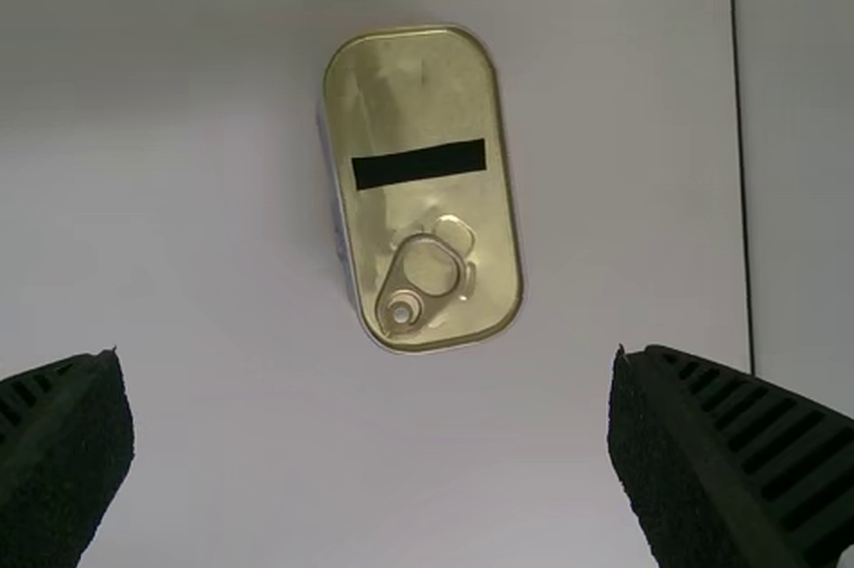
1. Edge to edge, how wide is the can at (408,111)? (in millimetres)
Roughly 57 millimetres.
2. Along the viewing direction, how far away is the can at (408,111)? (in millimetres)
Roughly 220 millimetres.
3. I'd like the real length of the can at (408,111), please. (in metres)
Roughly 0.100 metres.
